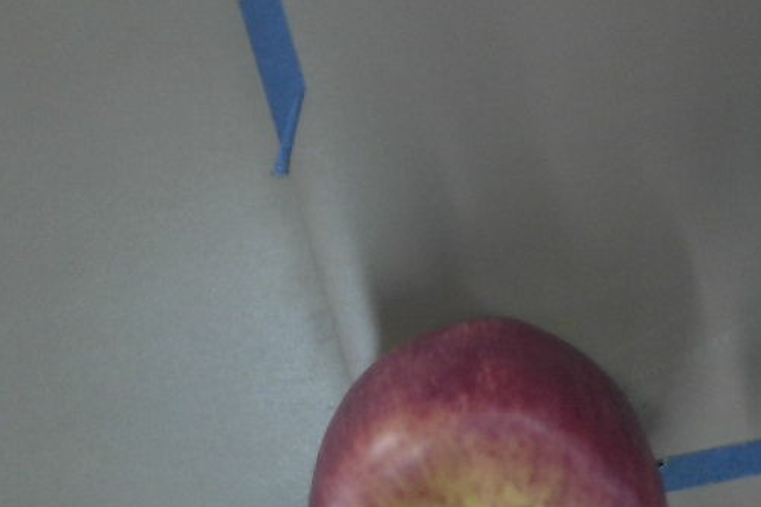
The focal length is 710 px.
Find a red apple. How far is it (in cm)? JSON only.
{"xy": [489, 497], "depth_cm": 12.3}
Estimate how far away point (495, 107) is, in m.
0.164
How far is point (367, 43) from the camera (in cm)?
16.3
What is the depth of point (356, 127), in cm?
16.7
